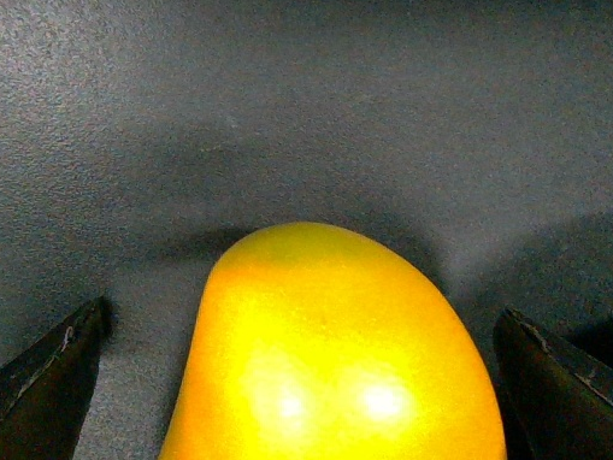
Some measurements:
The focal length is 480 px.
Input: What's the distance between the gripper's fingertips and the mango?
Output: 3.6 cm.
